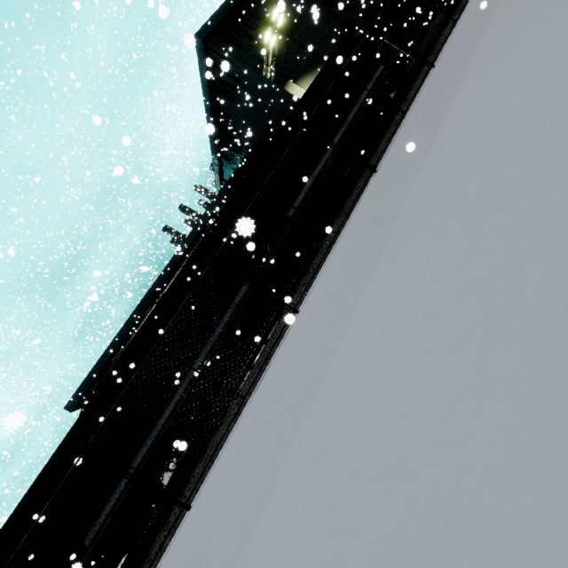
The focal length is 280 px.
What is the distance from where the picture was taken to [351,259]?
166 inches

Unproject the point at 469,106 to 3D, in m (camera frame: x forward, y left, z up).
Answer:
(2.28, -1.48, 1.43)

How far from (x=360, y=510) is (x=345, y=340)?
1.10m

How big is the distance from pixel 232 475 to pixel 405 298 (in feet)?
11.1

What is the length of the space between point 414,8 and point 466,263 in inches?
1541

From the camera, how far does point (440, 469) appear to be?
2.45 feet

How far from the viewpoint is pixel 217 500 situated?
352cm

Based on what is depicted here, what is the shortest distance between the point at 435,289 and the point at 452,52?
9.78m

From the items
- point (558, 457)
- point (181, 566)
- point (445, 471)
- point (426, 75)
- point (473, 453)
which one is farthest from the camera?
point (426, 75)

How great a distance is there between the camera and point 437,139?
8.52 feet

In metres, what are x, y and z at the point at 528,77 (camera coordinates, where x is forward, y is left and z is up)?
(1.54, -1.32, 1.12)

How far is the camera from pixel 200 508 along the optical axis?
14.0 ft

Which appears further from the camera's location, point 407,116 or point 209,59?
point 407,116

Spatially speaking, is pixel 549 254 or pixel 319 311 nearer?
pixel 549 254

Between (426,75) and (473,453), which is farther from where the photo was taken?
(426,75)

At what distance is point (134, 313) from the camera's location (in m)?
26.5

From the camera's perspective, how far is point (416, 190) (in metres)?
2.33

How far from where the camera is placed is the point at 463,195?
151 cm

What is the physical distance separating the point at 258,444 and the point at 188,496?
9.69ft

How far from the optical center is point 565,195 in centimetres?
86

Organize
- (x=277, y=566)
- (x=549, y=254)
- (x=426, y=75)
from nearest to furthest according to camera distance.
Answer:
1. (x=549, y=254)
2. (x=277, y=566)
3. (x=426, y=75)

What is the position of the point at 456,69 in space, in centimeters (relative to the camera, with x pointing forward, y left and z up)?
(663, -403, 500)

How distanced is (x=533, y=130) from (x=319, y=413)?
1.71 m
